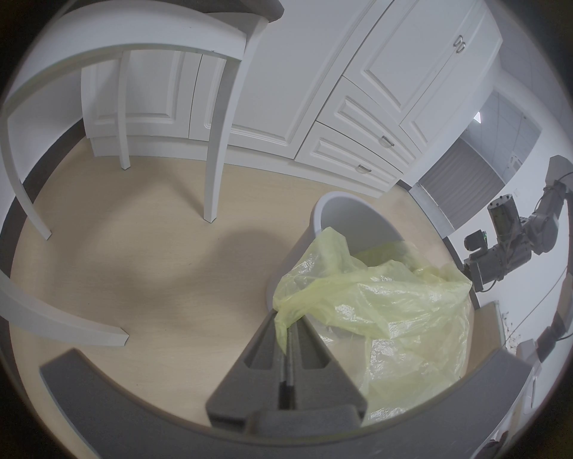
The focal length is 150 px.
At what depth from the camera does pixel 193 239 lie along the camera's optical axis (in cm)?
32.9

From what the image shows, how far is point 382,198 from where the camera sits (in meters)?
1.122

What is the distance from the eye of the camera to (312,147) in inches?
22.64

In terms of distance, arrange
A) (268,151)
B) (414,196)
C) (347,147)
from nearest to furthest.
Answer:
(268,151)
(347,147)
(414,196)

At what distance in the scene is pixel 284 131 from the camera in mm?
492

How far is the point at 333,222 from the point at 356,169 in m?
0.616

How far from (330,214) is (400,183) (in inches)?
92.91

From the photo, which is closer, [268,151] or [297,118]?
[297,118]

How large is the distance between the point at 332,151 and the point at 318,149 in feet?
0.234

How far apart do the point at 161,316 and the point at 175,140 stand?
513mm

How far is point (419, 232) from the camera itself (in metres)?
1.138

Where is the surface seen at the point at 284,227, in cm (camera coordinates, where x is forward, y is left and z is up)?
(47.5, 0.6, 0.8)

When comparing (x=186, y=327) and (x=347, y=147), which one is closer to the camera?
(x=186, y=327)

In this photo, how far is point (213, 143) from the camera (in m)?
0.226

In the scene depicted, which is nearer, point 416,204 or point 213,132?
point 213,132

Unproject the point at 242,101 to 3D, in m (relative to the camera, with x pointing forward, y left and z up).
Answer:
(0.370, 0.132, 0.385)

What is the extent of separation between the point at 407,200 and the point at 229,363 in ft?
7.474

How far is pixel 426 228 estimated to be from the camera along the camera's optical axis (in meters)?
1.391

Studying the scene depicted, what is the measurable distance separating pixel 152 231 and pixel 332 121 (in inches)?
26.02

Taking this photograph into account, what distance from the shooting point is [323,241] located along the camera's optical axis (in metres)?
0.137

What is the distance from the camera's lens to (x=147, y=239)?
27.5cm

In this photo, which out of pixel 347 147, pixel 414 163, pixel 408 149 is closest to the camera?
pixel 347 147

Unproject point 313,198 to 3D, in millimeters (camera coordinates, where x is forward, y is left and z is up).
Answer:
(651, -115, 136)
